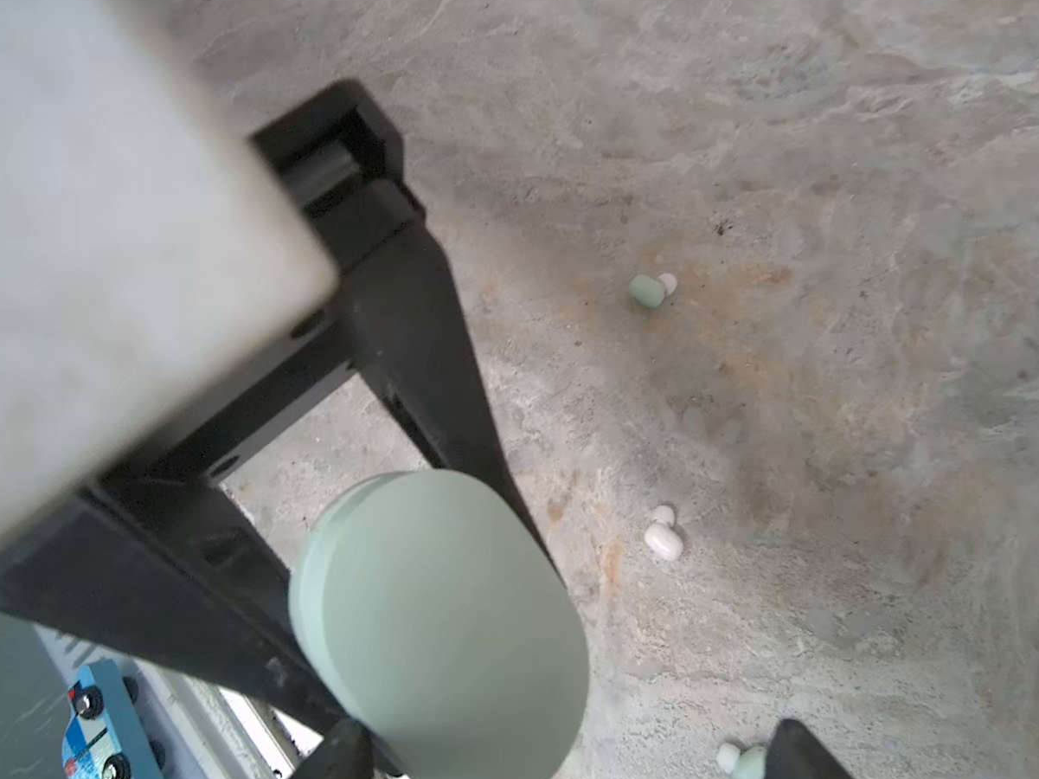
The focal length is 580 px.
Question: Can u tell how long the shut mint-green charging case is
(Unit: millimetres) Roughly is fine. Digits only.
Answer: 63

